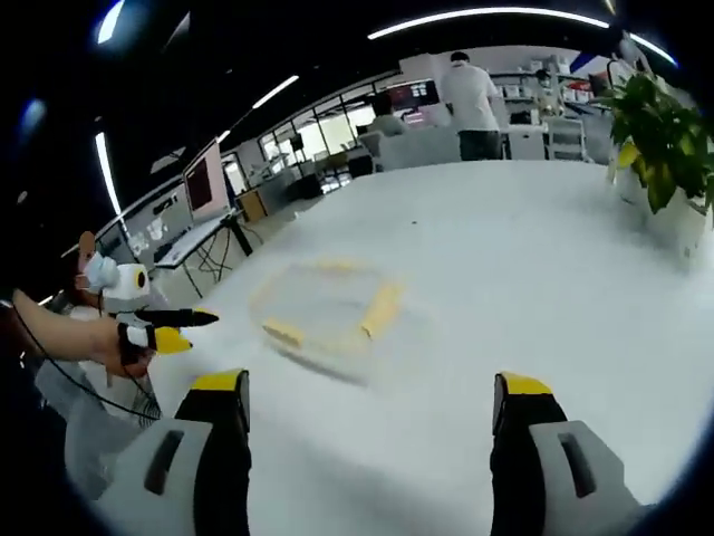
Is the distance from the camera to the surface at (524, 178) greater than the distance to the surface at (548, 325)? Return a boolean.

true

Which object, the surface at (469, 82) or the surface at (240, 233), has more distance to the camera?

surface at (469, 82)

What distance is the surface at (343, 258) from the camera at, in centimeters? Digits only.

48

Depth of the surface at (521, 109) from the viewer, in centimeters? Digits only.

305

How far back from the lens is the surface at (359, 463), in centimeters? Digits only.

16

